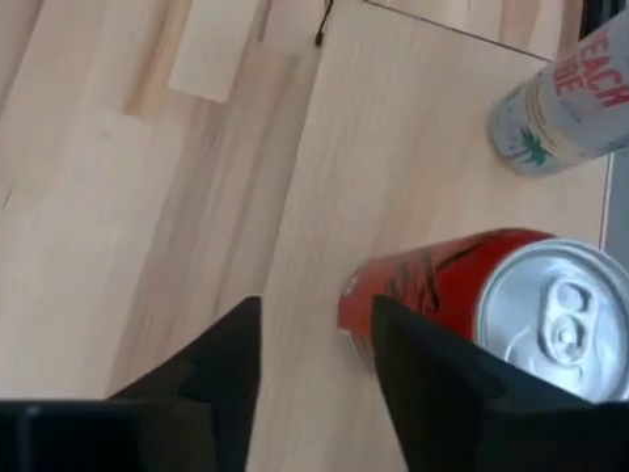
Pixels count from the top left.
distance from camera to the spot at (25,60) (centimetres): 26.2
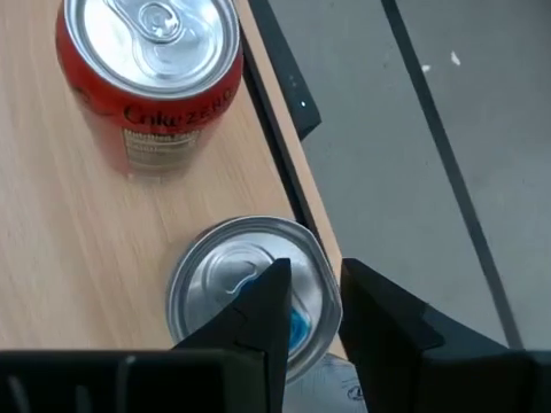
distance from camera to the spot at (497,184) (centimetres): 157.9
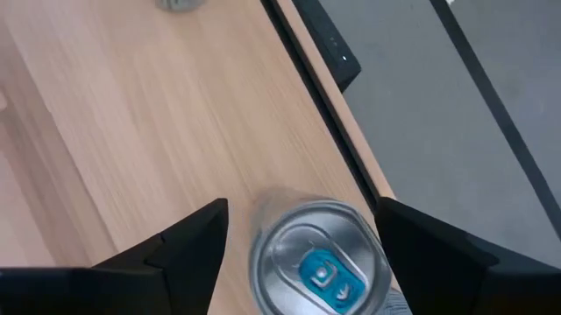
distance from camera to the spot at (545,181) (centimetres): 131.4
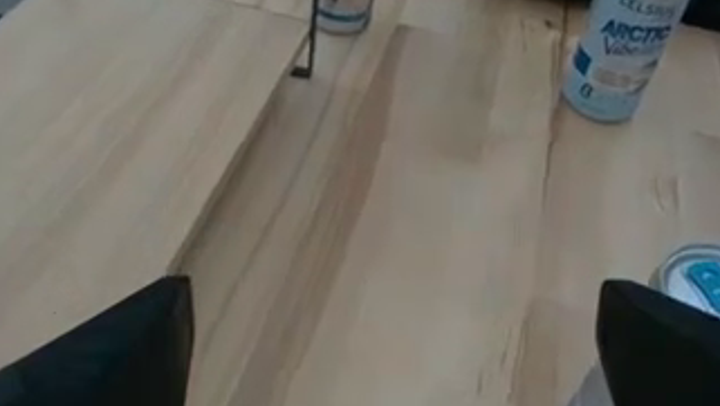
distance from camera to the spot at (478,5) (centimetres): 66.8
